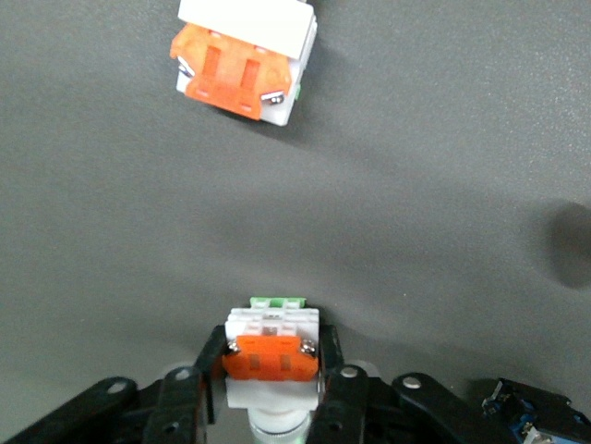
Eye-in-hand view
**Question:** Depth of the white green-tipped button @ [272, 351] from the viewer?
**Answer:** ~0.132m

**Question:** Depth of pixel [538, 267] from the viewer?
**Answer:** ~0.145m

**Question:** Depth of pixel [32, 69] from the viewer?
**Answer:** ~0.137m

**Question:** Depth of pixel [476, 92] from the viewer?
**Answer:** ~0.127m

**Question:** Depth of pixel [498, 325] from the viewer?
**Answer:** ~0.154m

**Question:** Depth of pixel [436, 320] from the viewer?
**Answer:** ~0.156m

